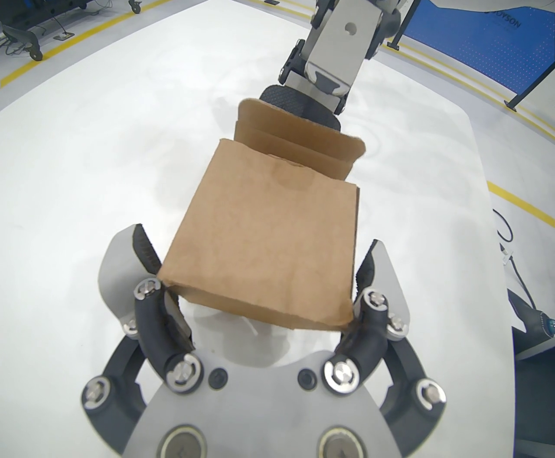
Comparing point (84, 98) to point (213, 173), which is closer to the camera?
point (213, 173)

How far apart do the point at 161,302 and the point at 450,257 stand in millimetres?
280

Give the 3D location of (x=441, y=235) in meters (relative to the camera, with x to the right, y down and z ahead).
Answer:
(0.202, 0.003, 0.230)

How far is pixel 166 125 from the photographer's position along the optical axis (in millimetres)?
219

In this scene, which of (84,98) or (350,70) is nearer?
(350,70)

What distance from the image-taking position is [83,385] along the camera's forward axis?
0.113 meters

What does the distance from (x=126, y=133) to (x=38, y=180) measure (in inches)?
3.41

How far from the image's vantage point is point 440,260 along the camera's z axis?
0.700ft

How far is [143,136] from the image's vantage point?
0.677 ft

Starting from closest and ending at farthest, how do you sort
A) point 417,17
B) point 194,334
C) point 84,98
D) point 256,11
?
point 194,334 < point 84,98 < point 256,11 < point 417,17

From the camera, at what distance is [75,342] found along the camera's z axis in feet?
0.399

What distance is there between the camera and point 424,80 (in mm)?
1896

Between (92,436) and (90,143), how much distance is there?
0.755ft

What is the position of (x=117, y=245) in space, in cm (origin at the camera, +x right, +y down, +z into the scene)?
(-6.6, 0.6, 9.0)

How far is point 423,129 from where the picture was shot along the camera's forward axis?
0.325 meters

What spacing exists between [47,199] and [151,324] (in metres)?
0.175

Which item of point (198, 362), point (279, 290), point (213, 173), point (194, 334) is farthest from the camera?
point (194, 334)

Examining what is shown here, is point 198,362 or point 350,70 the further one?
point 350,70

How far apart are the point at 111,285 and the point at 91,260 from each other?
9.4 centimetres

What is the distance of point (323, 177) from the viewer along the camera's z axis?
4.54 inches

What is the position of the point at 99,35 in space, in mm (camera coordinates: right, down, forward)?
(-1239, -1474, 1381)

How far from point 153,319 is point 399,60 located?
3.028 m

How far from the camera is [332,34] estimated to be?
3.59 inches
